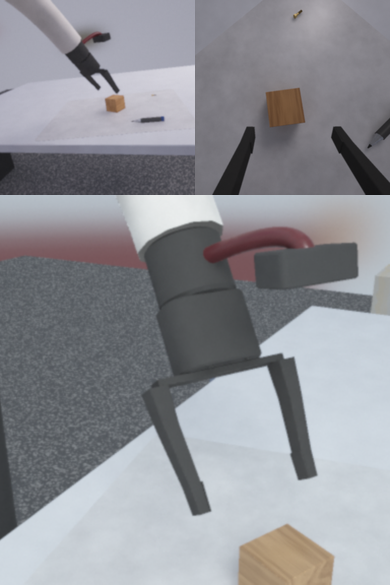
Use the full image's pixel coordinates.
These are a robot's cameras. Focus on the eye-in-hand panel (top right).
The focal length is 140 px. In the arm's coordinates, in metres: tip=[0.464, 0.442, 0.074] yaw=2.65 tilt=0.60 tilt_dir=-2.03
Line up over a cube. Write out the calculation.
Cube: pixel (285, 107)
Where the gripper would land, going straight down: (288, 125)
Gap right in the image ~ -0.008 m
Gap up in the image ~ 0.031 m
Image right, in the arm's axes = (cos(yaw), sin(yaw)) = (cos(2.65), sin(2.65)) = (-0.882, 0.472)
Image up, in the arm's axes = (-sin(yaw), cos(yaw)) = (-0.472, -0.882)
Move = gap right * image right + gap up * image up = -0.008 * (-0.882, 0.472) + 0.031 * (-0.472, -0.882) = (-0.008, -0.031) m
Goal = tip + move = (0.464, 0.442) + (-0.008, -0.031) = (0.456, 0.411) m
Length of the move = sqrt((-0.008)**2 + (-0.031)**2) = 0.032 m
Already lined up (within 0.02 m)? 0.032 >= 0.02, so no
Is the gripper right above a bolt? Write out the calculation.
Bolt: pixel (296, 14)
Where the gripper would land, going straight down: (288, 125)
Gap right in the image ~ 0.019 m
Gap up in the image ~ 0.218 m
Image right, in the arm's axes = (cos(yaw), sin(yaw)) = (cos(2.65), sin(2.65)) = (-0.882, 0.472)
Image up, in the arm's axes = (-sin(yaw), cos(yaw)) = (-0.472, -0.882)
Move = gap right * image right + gap up * image up = 0.019 * (-0.882, 0.472) + 0.218 * (-0.472, -0.882) = (-0.120, -0.183) m
Goal = tip + move = (0.464, 0.442) + (-0.120, -0.183) = (0.344, 0.259) m
Length of the move = sqrt((-0.120)**2 + (-0.183)**2) = 0.219 m
Lined up (within 0.02 m)? 0.219 >= 0.02, so no
